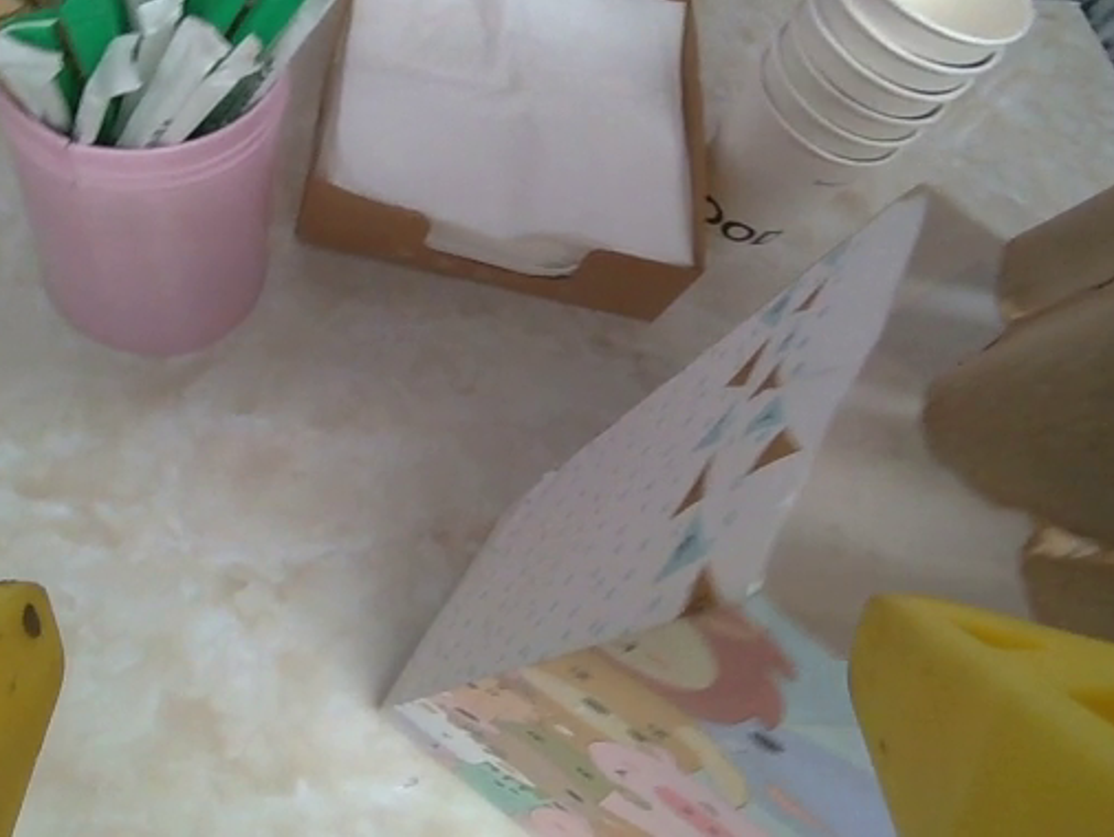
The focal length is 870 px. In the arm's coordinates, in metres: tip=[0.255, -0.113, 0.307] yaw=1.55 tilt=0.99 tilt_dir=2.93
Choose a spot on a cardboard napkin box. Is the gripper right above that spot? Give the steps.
Cardboard napkin box: at (509, 111)
Going straight down, the gripper lands at: (246, 750)
Gap right in the picture: about 0.099 m
Gap up in the picture: about 0.311 m
Picture right, in the arm's axes = (cos(yaw), sin(yaw)) = (cos(1.55), sin(1.55)) = (0.021, 1.000)
Picture up, in the arm's axes = (-sin(yaw), cos(yaw)) = (-1.000, 0.021)
Move = gap right * picture right + gap up * picture up = 0.099 * (0.021, 1.000) + 0.311 * (-1.000, 0.021) = (-0.309, 0.106) m
Target = tip + move = (0.255, -0.113) + (-0.309, 0.106) = (-0.054, -0.007) m
Length of the move = sqrt((-0.309)^2 + 0.106^2) = 0.327 m
Lined up (within 0.02 m)? 0.327 >= 0.02, so no
